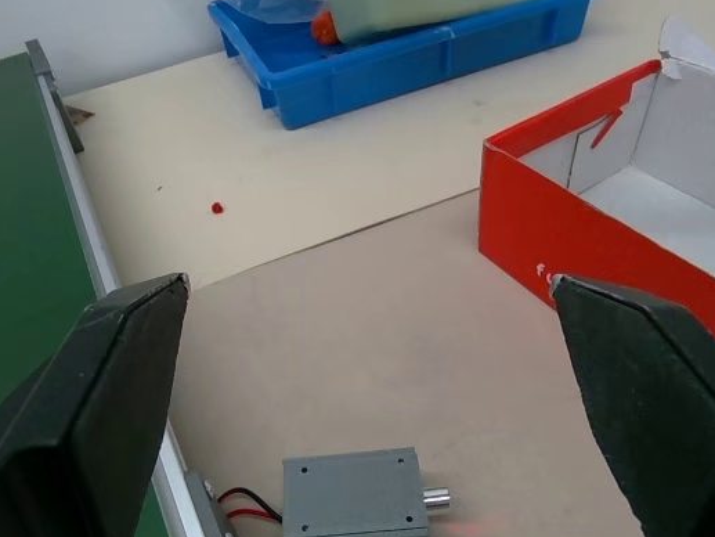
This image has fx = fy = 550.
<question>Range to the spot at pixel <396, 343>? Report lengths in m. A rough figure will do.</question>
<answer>0.32</answer>
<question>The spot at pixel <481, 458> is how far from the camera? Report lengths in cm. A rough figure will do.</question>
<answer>26</answer>
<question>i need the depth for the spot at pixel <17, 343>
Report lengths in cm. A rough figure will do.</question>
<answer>25</answer>
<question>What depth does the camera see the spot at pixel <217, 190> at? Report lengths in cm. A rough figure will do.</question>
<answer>45</answer>
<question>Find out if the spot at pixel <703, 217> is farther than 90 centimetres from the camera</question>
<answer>No</answer>
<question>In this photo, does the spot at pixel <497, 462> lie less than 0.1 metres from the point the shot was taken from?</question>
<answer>No</answer>
